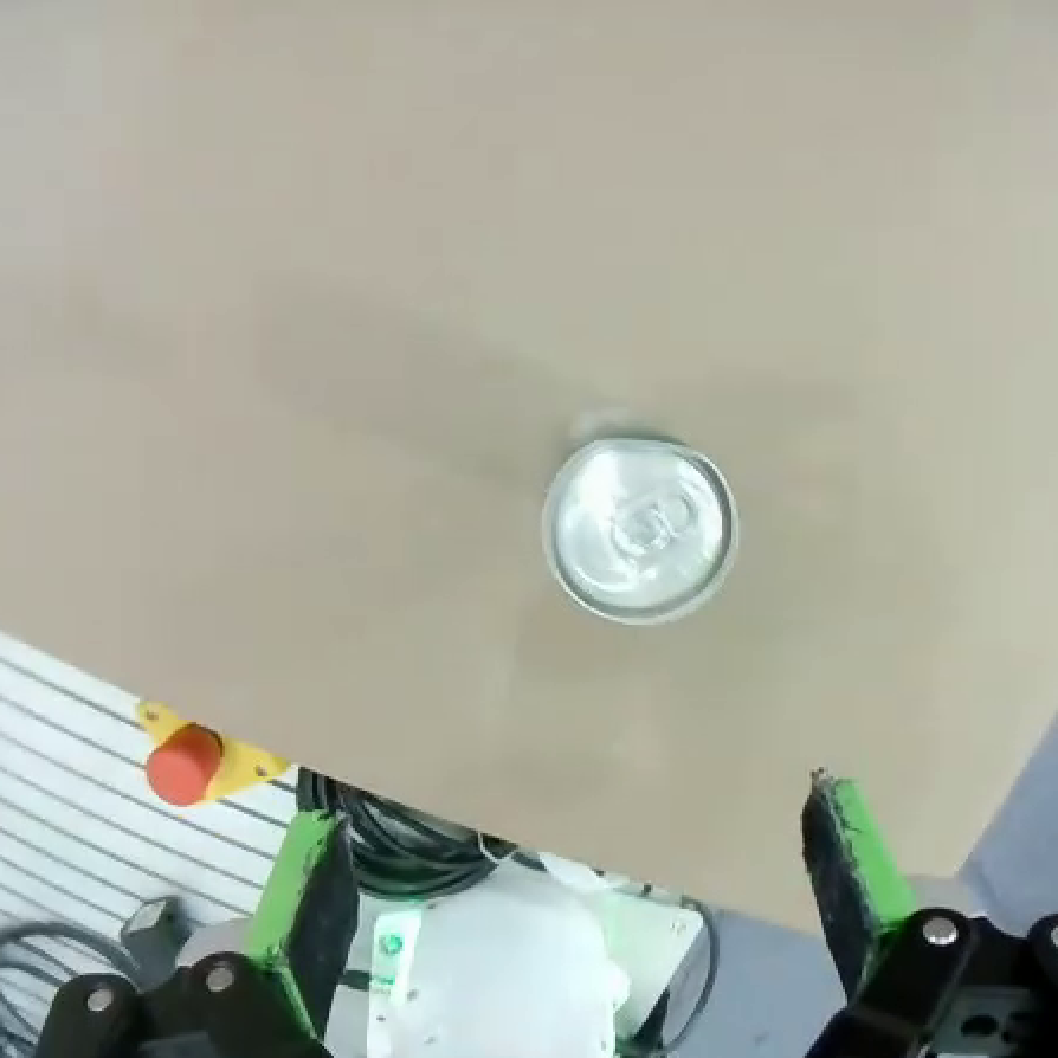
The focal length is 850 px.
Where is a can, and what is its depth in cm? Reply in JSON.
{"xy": [637, 514], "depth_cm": 35.8}
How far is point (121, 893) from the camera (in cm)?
55.5
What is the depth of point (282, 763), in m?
0.475
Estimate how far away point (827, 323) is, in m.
0.339
